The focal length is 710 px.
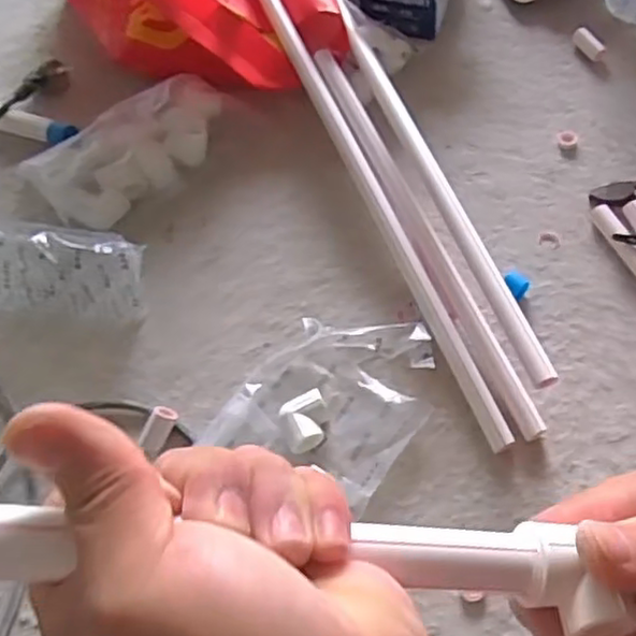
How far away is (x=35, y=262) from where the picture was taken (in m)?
0.684

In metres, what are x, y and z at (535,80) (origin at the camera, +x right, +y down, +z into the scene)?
(0.254, -0.278, 0.788)

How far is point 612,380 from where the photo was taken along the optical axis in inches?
24.02

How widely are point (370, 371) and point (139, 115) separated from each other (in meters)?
0.376

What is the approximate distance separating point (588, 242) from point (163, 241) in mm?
430

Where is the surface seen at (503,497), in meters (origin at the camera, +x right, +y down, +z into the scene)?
(0.154, 0.148, 0.582)

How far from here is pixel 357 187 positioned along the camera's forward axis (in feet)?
2.417

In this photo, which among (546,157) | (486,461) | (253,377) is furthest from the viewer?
(546,157)

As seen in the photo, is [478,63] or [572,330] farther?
[478,63]

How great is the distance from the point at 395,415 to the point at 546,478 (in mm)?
138

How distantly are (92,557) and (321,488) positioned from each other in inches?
2.84

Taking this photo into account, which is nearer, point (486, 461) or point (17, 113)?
point (486, 461)

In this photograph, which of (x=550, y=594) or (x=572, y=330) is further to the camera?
(x=572, y=330)

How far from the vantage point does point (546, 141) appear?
74.6 cm

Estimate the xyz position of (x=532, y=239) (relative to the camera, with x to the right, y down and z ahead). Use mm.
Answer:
(216, -79, 691)

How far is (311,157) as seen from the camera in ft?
2.532

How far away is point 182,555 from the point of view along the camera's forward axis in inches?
8.25

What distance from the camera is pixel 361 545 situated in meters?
0.246

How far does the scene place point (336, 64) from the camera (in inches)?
29.53

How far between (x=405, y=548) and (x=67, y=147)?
661 millimetres

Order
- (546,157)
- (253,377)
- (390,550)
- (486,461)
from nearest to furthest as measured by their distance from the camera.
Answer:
1. (390,550)
2. (486,461)
3. (253,377)
4. (546,157)

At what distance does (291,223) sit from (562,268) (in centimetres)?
27.7

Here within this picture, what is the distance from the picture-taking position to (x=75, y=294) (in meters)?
0.699
